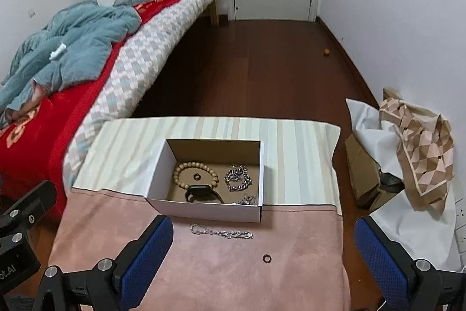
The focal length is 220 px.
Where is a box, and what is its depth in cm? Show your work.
Location: (207, 149)
Edge pixels: (204, 219), (206, 139)
Size in the image = √((206 − 204)² + (219 − 139)²) = 80 px
Actual size ≈ 13.4 cm
Distance = focal length × actual size / size in the image = 220 × 13.4 / 80 = 36.9 cm
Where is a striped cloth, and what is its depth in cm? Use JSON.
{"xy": [299, 173], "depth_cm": 41.1}
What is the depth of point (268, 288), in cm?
28.7
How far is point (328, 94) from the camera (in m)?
1.259
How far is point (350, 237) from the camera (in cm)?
75.3
